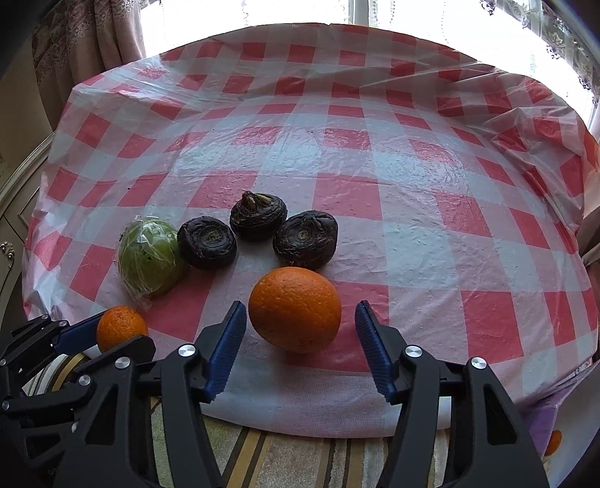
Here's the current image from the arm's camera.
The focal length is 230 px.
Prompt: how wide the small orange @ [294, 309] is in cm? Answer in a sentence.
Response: The real width of the small orange @ [294, 309] is roughly 4.2 centimeters.

